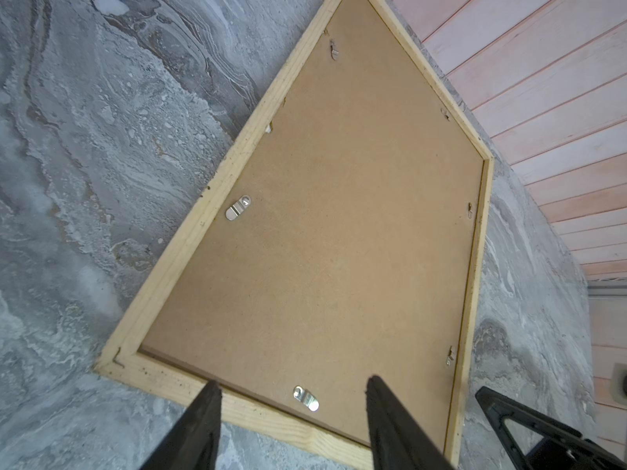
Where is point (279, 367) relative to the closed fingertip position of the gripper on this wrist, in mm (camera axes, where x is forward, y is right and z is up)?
(93, -17, -36)

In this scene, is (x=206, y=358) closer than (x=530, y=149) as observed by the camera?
Yes

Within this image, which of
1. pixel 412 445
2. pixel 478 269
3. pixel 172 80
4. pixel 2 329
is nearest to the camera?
pixel 412 445

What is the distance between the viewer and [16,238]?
12.5 centimetres

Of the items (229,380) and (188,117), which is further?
(188,117)

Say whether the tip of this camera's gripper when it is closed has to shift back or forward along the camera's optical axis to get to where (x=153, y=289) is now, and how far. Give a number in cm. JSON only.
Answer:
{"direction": "forward", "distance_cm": 5.4}

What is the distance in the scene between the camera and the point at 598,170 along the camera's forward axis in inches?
20.03

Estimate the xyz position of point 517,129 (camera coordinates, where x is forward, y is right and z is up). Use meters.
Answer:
(0.486, 0.346, 0.167)

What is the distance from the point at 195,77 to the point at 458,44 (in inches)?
15.51

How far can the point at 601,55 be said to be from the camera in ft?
1.25

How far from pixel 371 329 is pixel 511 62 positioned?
1.389 feet

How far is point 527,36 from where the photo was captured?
1.263ft

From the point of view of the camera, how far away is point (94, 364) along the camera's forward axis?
0.440ft

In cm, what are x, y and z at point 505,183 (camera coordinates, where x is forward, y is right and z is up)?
(51.7, 34.9, 8.8)

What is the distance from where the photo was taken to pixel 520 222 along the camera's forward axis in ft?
1.73

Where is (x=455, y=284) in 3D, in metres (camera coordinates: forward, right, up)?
(0.338, 0.173, -0.058)

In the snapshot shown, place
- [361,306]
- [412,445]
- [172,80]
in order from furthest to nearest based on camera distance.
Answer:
1. [361,306]
2. [172,80]
3. [412,445]

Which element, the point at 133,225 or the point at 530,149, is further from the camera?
the point at 530,149

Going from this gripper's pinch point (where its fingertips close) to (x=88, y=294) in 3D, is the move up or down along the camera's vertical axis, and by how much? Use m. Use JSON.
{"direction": "up", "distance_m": 0.022}

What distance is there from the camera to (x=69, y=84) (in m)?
0.15

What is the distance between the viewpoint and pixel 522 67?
0.41 m

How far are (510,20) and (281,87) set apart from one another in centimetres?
35.1

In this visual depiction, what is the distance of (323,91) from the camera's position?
257mm

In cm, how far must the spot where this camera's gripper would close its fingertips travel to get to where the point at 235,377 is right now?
9.3

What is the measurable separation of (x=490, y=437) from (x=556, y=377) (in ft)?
0.87

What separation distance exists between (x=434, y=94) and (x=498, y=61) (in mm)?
121

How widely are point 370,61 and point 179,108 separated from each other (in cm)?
22.5
